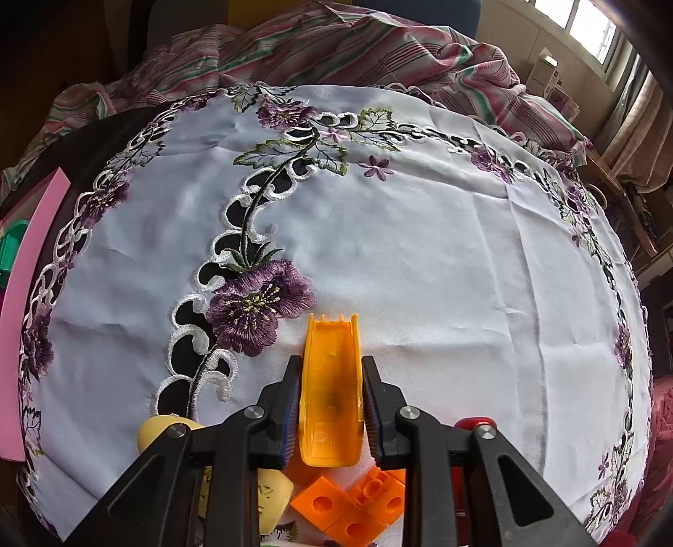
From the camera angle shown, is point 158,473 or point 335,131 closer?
point 158,473

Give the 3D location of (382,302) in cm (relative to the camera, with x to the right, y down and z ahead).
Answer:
(3.0, 0.5, 14.7)

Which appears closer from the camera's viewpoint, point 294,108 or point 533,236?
point 533,236

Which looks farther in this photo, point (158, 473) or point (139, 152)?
point (139, 152)

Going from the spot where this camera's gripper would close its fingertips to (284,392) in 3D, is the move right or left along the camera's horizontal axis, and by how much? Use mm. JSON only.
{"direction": "left", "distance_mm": 19}

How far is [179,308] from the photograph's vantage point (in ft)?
0.432

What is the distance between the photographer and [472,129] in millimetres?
252

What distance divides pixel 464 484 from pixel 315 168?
21.5 cm

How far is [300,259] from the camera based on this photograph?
6.07 inches

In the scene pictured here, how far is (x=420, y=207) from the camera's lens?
184 mm

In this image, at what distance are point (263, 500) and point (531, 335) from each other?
0.195 meters

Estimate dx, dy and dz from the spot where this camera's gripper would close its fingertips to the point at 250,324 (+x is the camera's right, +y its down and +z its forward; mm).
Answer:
(-44, -20, 4)

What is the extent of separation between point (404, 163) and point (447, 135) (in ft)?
0.348

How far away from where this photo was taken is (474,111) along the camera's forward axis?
26.9 centimetres

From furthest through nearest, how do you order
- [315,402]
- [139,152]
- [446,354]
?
[139,152] → [446,354] → [315,402]

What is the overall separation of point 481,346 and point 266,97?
32.9 cm

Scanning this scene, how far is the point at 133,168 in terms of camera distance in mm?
178

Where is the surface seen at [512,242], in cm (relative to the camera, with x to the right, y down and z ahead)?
(15.8, -4.4, 18.1)

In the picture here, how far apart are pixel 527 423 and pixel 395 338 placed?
0.379ft

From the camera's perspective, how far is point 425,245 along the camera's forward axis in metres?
0.168

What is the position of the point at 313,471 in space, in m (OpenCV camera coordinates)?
(-0.008, 0.086, 0.104)

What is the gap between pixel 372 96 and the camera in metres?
0.249

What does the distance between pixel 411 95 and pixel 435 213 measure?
0.767 ft

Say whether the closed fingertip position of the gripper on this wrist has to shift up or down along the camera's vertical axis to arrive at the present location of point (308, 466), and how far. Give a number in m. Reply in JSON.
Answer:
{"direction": "down", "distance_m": 0.047}

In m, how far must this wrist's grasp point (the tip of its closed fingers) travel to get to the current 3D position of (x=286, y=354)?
0.024

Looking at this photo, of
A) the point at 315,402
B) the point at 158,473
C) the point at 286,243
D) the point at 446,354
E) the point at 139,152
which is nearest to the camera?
the point at 158,473

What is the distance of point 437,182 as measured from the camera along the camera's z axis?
0.200 m
